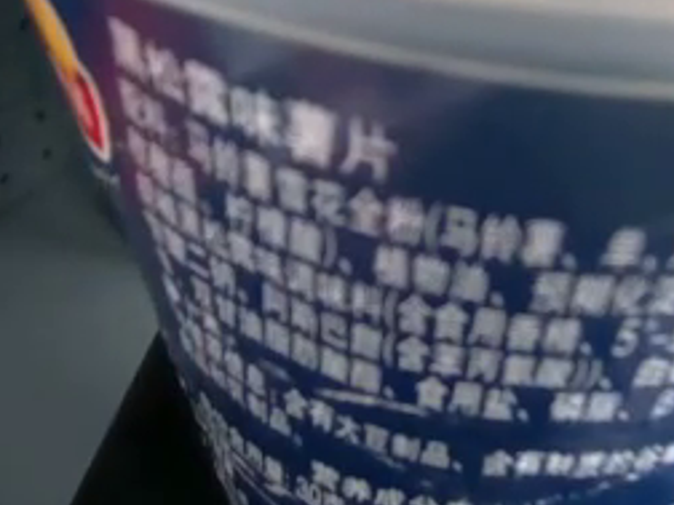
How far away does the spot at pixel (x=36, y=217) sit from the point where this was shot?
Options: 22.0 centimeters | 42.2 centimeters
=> 42.2 centimeters
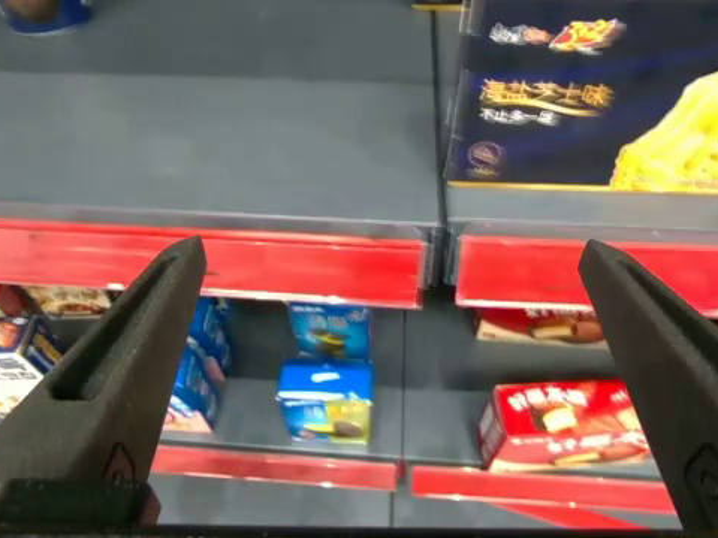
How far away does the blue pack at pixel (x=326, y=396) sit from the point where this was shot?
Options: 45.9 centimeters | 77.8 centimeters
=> 45.9 centimeters
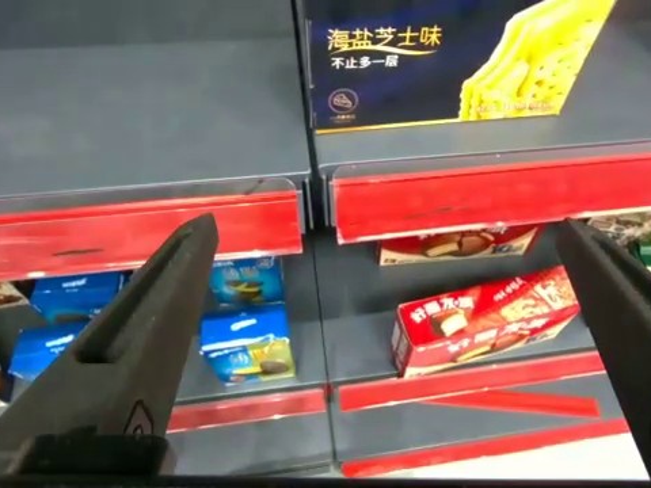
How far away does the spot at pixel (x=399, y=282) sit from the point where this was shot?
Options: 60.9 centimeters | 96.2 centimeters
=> 60.9 centimeters
